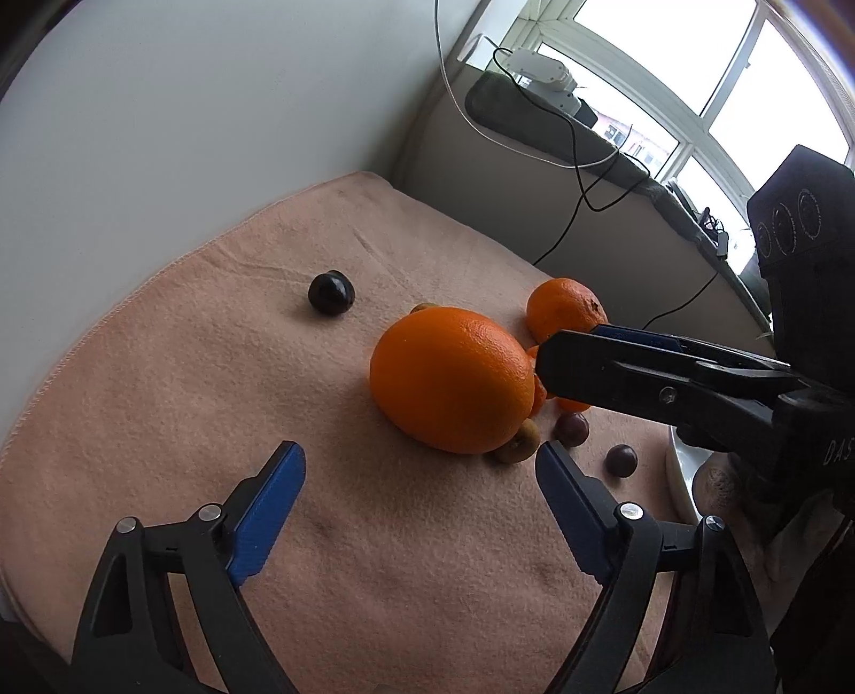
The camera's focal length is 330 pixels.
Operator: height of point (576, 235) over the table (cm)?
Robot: 3.9 centimeters
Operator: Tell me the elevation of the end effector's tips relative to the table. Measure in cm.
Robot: 2.1 centimeters
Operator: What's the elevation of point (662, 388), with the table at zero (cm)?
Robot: 10.5 centimeters
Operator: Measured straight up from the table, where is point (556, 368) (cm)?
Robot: 8.4 centimeters
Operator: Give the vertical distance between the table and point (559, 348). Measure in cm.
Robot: 8.8 centimeters
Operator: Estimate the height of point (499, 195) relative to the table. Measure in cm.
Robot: 2.4 centimeters
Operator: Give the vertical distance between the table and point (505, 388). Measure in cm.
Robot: 5.0 centimeters
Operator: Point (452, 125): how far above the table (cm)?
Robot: 8.6 centimeters
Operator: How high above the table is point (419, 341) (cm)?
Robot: 4.5 centimeters
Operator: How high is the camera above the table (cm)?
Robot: 13.1 centimeters
